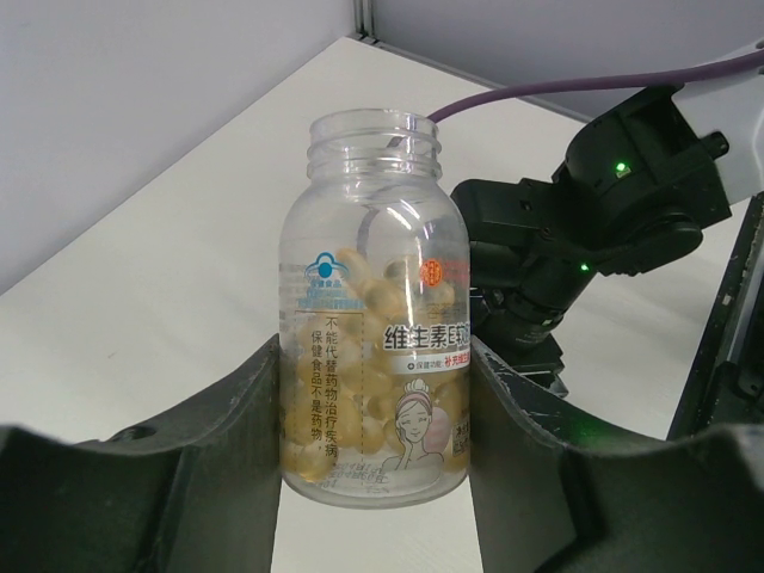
breadth of the vial at (375, 247) (metres) ... 0.048
longest extent of the vial at (375, 247) (metres) ... 0.094
the vial at (375, 247) z-depth (metres) ... 0.109
